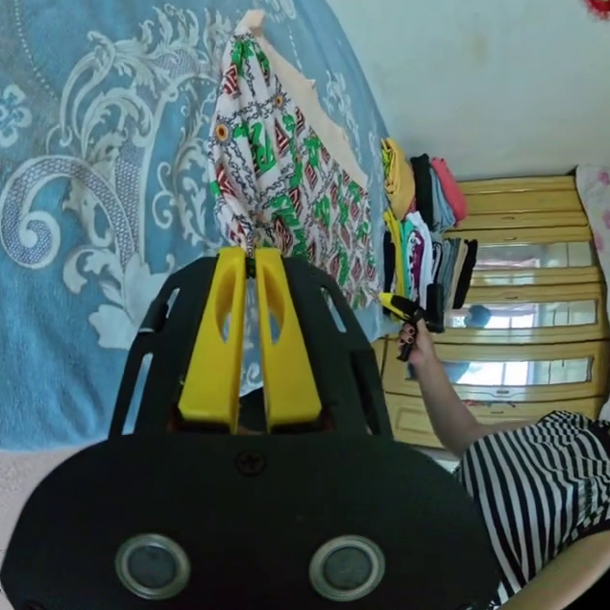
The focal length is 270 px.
Which is nearer to us in this shot, point (157, 31) or point (26, 339)?
point (26, 339)
Compute the depth of point (110, 262) in camera coordinates. Measure in millimetres. No need to be exact.
151
Who's farther from the camera here, point (289, 394) or point (268, 36)?
point (268, 36)
Can you tell how far point (38, 360) is from the camera? Measure in millimetres. No need to be exact.
108
What distance is point (50, 415) from the camera at? Measure in millimetres. No need to be exact.
115
